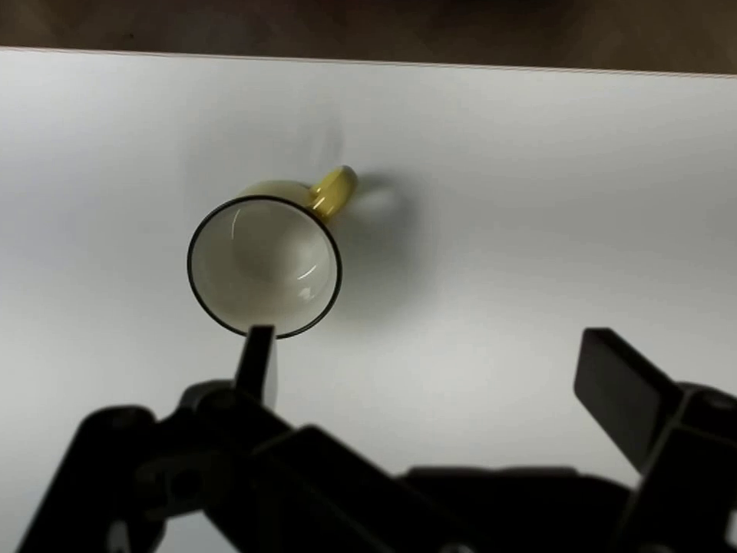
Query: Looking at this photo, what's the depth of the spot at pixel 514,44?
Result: 111.2 centimeters
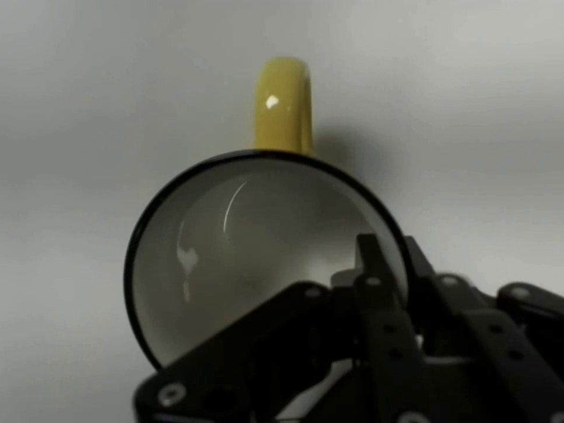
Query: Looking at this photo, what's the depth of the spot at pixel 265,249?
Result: 21.4 centimeters
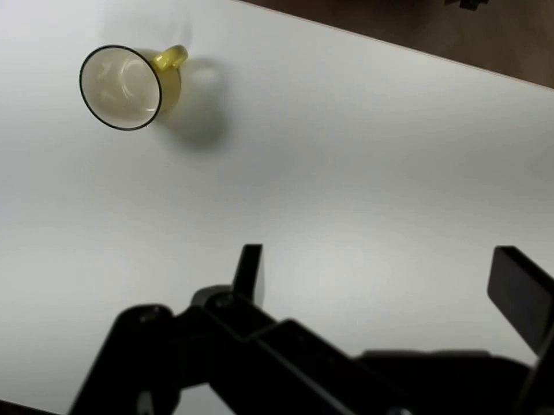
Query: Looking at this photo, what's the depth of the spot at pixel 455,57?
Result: 120.6 centimeters
